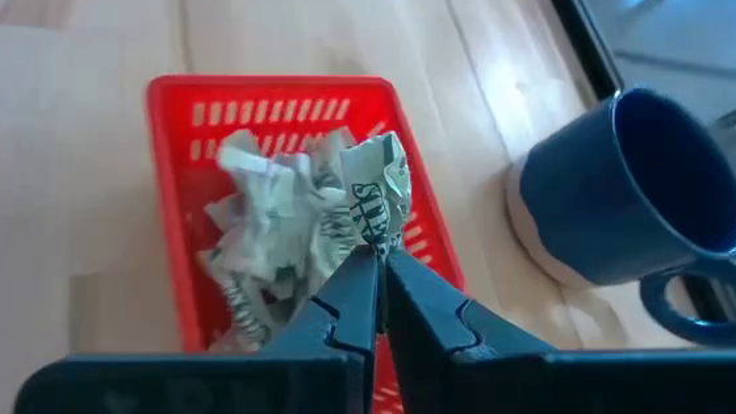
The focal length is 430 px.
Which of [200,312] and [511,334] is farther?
[200,312]

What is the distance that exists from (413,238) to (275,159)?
0.245 feet

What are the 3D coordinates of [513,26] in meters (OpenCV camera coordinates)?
(0.128, -0.160, 0.379)

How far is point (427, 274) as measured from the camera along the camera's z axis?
89mm

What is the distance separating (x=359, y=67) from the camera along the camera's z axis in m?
0.284

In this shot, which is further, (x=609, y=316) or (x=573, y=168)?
(x=609, y=316)

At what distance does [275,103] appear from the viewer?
192 millimetres

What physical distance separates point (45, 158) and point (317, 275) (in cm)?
13.4

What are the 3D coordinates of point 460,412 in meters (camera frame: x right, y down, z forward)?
(0.013, 0.028, 0.060)

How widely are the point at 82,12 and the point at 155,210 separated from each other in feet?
0.390

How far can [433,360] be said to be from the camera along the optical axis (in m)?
0.070

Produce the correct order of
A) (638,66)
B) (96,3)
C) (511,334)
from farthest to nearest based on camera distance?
(638,66), (96,3), (511,334)

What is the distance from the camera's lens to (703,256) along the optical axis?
0.712ft

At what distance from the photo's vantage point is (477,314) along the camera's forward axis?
71 mm

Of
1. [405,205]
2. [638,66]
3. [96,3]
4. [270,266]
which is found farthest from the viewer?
[638,66]

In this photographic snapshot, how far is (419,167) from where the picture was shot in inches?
7.83

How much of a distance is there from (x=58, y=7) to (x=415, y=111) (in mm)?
213

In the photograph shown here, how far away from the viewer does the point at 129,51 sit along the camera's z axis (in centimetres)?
21.8

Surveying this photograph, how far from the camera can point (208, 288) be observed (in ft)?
0.613

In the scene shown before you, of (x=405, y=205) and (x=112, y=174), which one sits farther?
(x=112, y=174)

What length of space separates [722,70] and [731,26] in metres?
0.596

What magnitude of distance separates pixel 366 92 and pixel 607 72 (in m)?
0.284

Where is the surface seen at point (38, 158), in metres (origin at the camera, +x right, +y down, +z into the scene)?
(-0.147, -0.022, 0.182)
